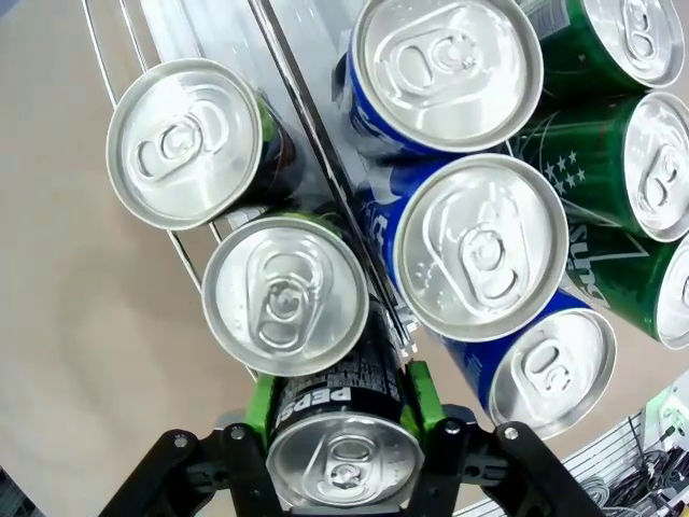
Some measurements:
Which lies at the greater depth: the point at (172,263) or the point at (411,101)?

point at (172,263)

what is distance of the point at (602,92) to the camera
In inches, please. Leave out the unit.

4.2

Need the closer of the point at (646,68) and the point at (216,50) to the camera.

point at (646,68)

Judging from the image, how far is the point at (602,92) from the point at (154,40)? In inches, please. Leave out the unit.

9.6

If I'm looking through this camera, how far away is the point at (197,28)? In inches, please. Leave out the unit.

7.8

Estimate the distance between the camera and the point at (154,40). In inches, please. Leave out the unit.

7.8

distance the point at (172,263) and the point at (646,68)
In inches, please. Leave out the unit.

10.7

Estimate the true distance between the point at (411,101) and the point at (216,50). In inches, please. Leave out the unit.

6.7

